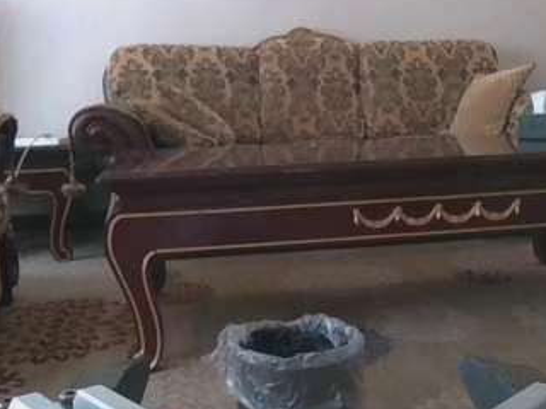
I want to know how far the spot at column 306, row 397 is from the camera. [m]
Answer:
1.053 metres
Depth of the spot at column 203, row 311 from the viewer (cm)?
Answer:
218.4 centimetres
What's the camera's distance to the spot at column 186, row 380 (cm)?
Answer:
165.0 centimetres
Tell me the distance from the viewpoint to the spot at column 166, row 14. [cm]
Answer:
363.8 centimetres
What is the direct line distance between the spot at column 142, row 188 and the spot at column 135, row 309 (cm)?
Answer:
30.7 centimetres
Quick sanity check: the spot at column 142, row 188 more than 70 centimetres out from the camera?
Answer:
Yep
